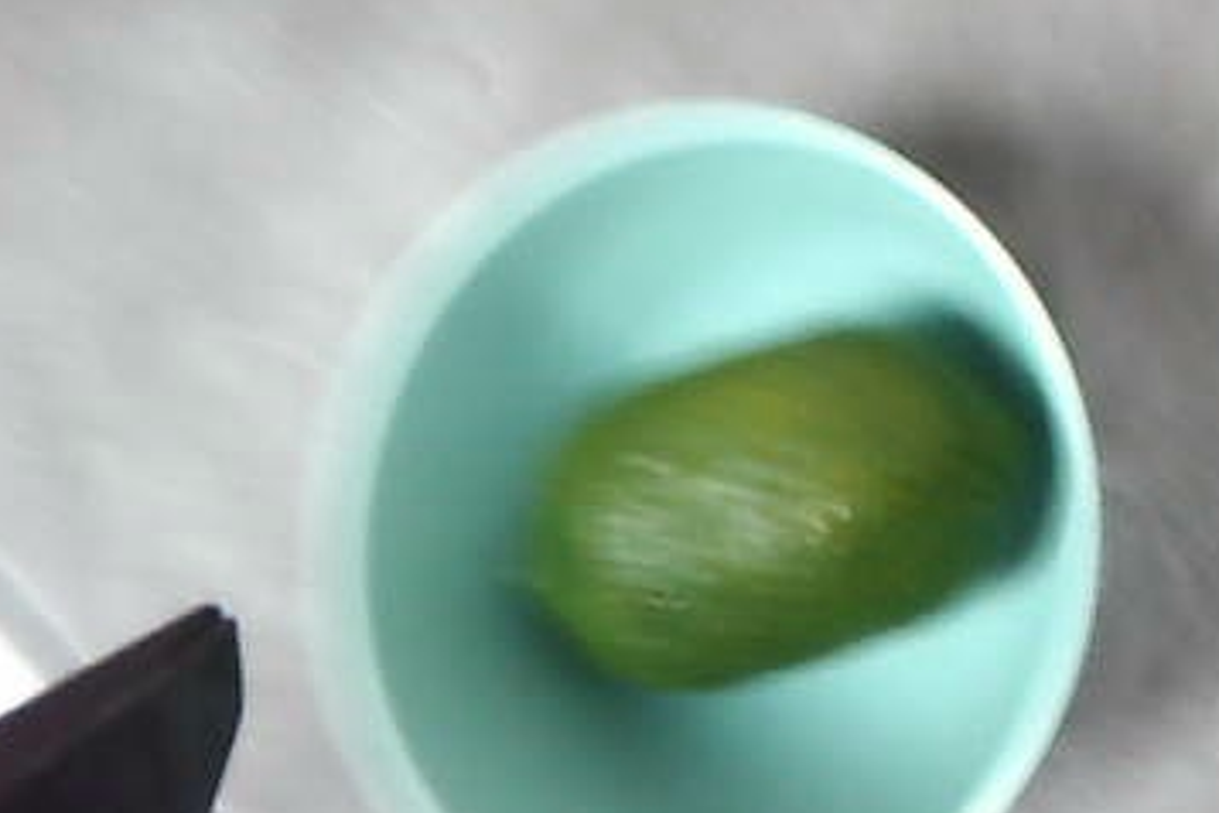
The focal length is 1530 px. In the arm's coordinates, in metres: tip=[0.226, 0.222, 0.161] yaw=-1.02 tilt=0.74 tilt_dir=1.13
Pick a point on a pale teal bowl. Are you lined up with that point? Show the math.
Pale teal bowl: at (797, 807)
Where the gripper would land if lowered straight down: (1190, 652)
Error right in the picture ≈ -0.055 m
Error up in the picture ≈ -0.025 m
Picture right, in the arm's axes = (cos(yaw), sin(yaw)) = (cos(-1.02), sin(-1.02)) = (0.523, -0.852)
Picture up, in the arm's axes = (-sin(yaw), cos(yaw)) = (0.852, 0.523)
Move = error right · picture right + error up · picture up = -0.055 · (0.523, -0.852) + (-0.025) · (0.852, 0.523) = (-0.050, 0.034) m
Target = tip + move = (0.226, 0.222) + (-0.050, 0.034) = (0.176, 0.256) m
Length of the move = √((-0.050)² + 0.034²) = 0.060 m
Lined up (within 0.02 m)? 0.060 ≥ 0.02, so no
